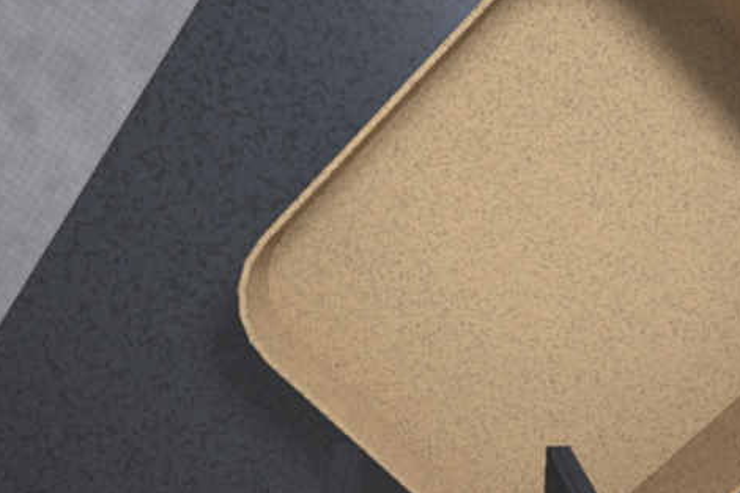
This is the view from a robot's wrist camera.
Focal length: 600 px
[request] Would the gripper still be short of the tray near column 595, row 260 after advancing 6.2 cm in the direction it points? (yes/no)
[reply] Yes
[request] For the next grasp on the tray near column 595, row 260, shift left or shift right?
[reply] right
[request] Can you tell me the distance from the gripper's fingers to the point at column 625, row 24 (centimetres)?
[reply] 18.6
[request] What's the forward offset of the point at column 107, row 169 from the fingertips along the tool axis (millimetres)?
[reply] 115
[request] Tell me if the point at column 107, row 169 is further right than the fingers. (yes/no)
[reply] No
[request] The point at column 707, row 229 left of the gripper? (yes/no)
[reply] No
